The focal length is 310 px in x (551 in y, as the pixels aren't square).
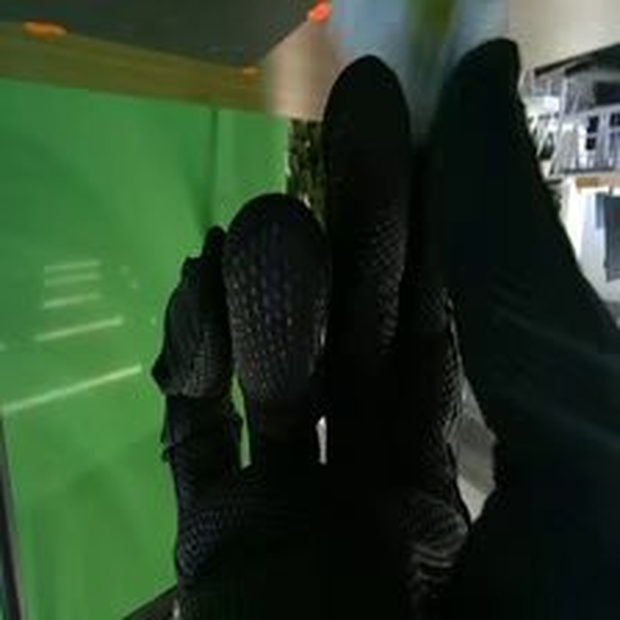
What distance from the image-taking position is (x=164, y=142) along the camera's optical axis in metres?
1.175

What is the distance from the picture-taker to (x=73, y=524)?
1.109 meters

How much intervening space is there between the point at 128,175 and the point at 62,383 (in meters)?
0.458

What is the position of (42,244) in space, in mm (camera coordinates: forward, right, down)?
(992, -865, -113)

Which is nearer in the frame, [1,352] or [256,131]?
[1,352]

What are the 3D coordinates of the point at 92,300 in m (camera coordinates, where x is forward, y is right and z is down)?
(1.087, -0.772, -0.015)

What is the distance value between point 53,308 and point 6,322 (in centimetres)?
11.2

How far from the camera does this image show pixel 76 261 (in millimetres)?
1048

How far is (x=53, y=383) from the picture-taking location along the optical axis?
40.87 inches

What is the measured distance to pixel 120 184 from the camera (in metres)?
1.103

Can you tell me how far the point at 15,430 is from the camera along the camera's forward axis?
0.988 m

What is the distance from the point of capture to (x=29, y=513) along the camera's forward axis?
102.5 centimetres

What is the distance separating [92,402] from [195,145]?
0.657m

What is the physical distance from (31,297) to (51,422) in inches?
9.54

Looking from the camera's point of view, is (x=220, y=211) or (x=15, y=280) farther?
(x=220, y=211)

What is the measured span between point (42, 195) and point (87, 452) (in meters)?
0.514

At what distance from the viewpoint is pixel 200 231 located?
1.303m

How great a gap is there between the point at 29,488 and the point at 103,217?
55.5cm

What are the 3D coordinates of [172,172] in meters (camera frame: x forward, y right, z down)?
(1.207, -0.542, -0.294)

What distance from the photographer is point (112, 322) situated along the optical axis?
1.131 m
